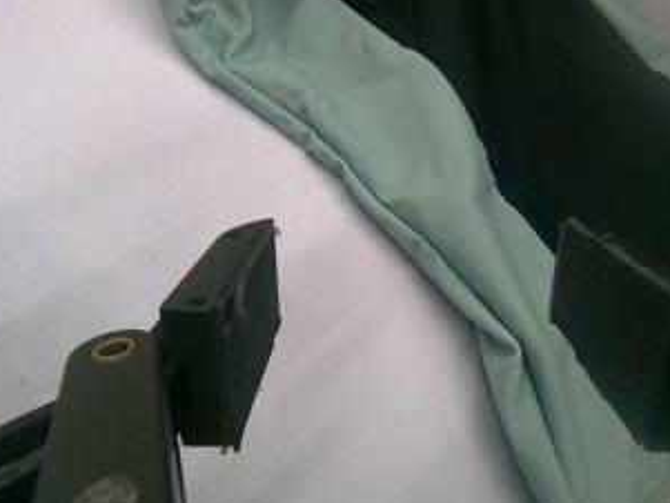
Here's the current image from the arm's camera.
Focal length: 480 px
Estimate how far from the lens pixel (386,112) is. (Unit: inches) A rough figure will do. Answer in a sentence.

Relative to the camera, pixel (386,112) sits at a depth of 8 in.

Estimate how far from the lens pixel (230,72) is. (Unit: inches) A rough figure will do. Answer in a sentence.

Relative to the camera, pixel (230,72) sits at a depth of 8 in.

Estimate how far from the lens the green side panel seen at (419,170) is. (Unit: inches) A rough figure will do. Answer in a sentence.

Relative to the camera, the green side panel seen at (419,170) sits at a depth of 7 in.

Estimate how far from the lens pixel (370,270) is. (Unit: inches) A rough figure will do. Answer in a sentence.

Relative to the camera, pixel (370,270) sits at a depth of 7 in.

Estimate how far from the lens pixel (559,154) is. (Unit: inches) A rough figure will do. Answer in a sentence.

Relative to the camera, pixel (559,154) sits at a depth of 9 in.

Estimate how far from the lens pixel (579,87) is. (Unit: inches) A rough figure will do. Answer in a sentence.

Relative to the camera, pixel (579,87) sits at a depth of 10 in.

